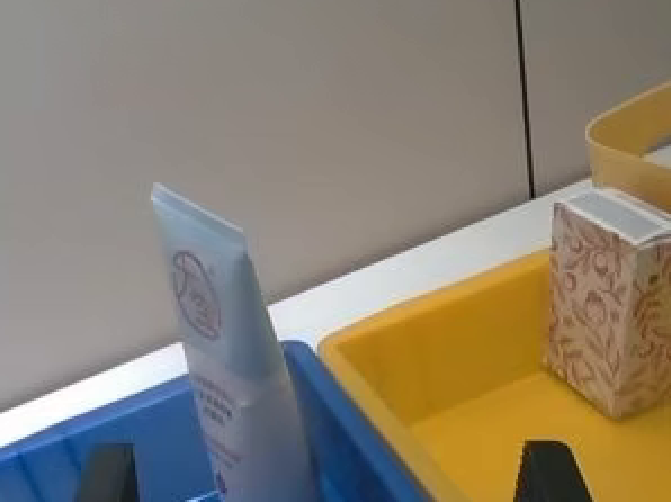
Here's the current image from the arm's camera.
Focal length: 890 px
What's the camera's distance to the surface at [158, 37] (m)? 0.525 m
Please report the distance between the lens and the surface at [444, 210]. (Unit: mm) 674 mm
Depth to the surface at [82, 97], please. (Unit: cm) 51.5 cm
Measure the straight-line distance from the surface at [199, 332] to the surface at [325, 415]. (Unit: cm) 8.2 cm
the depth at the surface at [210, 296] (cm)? 31.4 cm
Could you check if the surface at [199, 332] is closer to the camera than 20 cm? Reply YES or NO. NO
